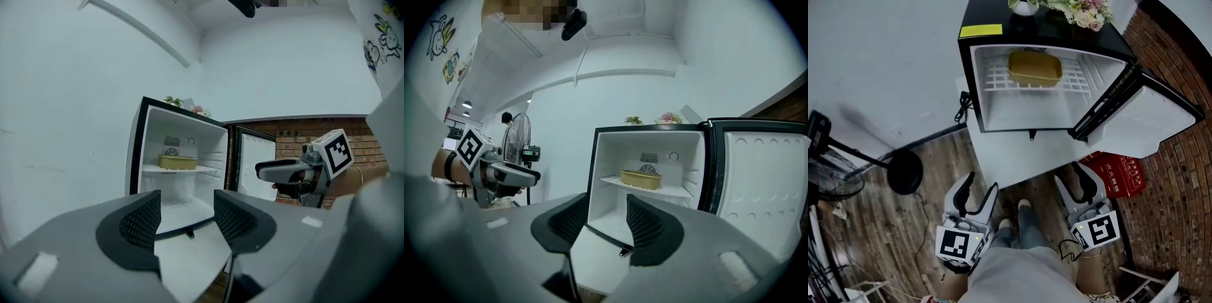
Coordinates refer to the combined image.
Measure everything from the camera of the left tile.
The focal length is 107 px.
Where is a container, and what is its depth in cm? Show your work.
Pixel: (177, 163)
Opposite edges: (158, 161), (197, 165)
Span in the image = √((197 - 158)² + (165 - 161)²) = 39 px
Actual span ≈ 15.6 cm
Distance = focal length · actual span / span in the image = 107 · 15.6 / 39 = 42.8 cm
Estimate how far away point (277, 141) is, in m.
0.79
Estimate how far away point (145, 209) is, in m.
0.07
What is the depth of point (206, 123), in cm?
43.1
